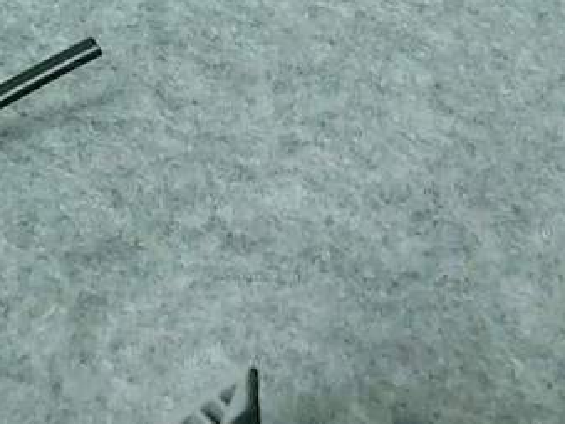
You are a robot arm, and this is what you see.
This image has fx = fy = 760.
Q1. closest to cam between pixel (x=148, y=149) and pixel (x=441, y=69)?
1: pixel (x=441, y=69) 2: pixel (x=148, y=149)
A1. 2

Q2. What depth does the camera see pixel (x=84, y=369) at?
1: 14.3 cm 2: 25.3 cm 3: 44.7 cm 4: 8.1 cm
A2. 1

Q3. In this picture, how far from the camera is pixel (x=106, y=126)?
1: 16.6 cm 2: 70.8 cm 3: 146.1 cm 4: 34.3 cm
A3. 1

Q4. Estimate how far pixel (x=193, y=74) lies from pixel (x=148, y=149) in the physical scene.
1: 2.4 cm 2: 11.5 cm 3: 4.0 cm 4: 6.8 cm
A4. 1

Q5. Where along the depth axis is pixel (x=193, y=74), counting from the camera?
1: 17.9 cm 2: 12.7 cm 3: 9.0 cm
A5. 1

